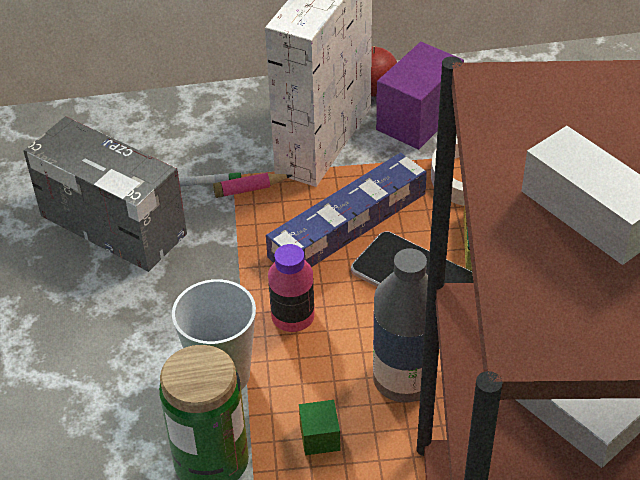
### With the surface at (x=554, y=71) as zero, what's the depth of the marker @ (x=247, y=184), in m?
0.59 m

### The block @ (x=586, y=191) or the surface at (x=187, y=281): which one is nearer the camera?
the block @ (x=586, y=191)

### What's the depth to the surface at (x=30, y=336), in m?
1.28 m

### Depth-wise, how much farther is the surface at (x=42, y=341) than the surface at (x=552, y=442), in m?
0.39 m

### Who's farther from the camera here, the box @ (x=411, y=96) or the surface at (x=512, y=410)?
the box @ (x=411, y=96)

### What's the range from the camera to the surface at (x=320, y=73), in m?
1.32 m

### Estimate, in the real 3D scene, the distance from the box @ (x=411, y=96) to the surface at (x=320, y=73). Use m.
0.14 m

